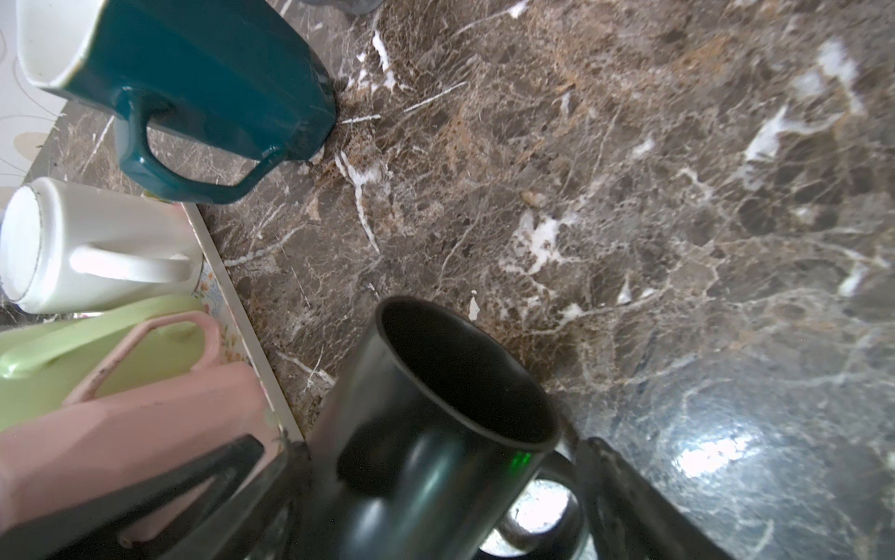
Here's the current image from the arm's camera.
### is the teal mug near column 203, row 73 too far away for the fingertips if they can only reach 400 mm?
No.

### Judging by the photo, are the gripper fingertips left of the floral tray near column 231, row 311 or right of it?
right

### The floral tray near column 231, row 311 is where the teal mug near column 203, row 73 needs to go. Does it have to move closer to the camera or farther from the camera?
farther

